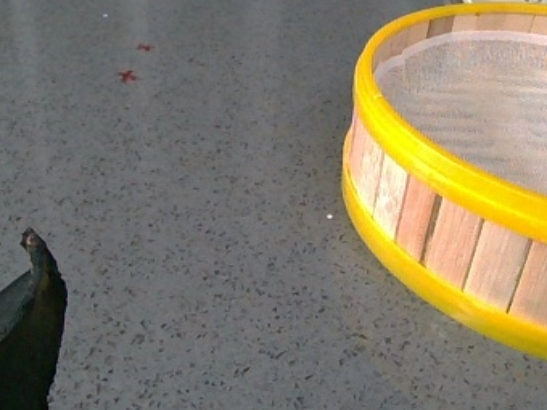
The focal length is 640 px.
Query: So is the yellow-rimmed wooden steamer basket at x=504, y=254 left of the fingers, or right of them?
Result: Right
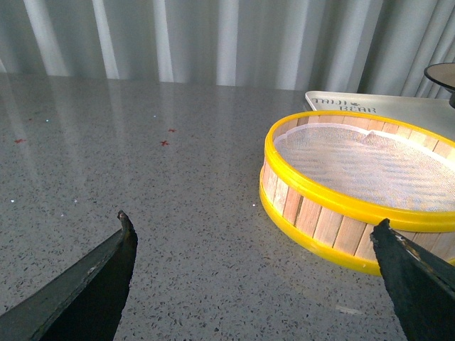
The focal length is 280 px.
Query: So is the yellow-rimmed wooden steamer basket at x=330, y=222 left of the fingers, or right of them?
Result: Right
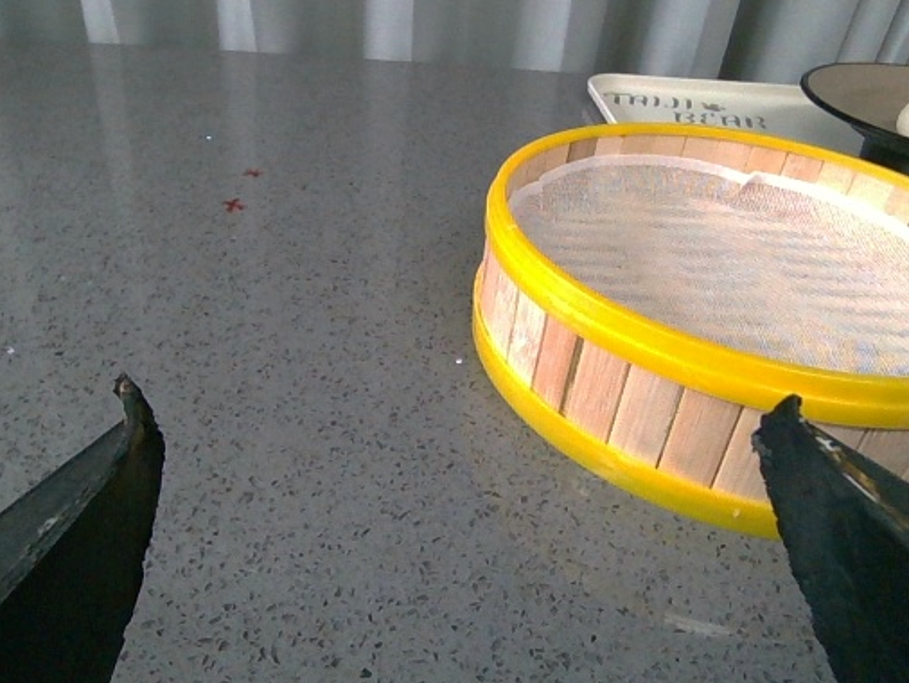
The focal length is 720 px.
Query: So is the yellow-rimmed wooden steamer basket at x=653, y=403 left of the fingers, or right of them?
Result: Right
